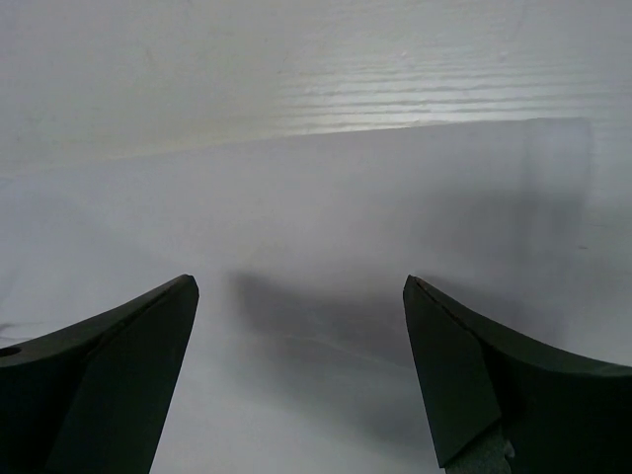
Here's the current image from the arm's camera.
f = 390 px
At what distance from the camera does the spot at pixel (x=505, y=445) appear?
[a] 0.036 m
[b] 0.073 m
b
At what distance from the camera does the spot at pixel (x=533, y=260) appear?
[a] 0.042 m
[b] 0.151 m
[c] 0.080 m
[d] 0.022 m
b
At what distance from the camera does the spot at pixel (x=107, y=213) appear?
[a] 0.098 m
[b] 0.146 m
[c] 0.219 m
c
At what distance from the camera does the spot at pixel (x=468, y=324) appear?
[a] 0.157 m
[b] 0.097 m
[c] 0.254 m
[d] 0.412 m
b
At what distance from the camera does the spot at pixel (x=100, y=55) appear?
[a] 0.204 m
[b] 0.601 m
[c] 0.350 m
a
At what distance from the camera does the spot at pixel (x=379, y=391) appear?
[a] 0.181 m
[b] 0.085 m
[c] 0.124 m
a
how far away is the spot at pixel (x=379, y=80) from the camera in this shot
[a] 0.160 m
[b] 0.082 m
[c] 0.022 m
[d] 0.042 m
a
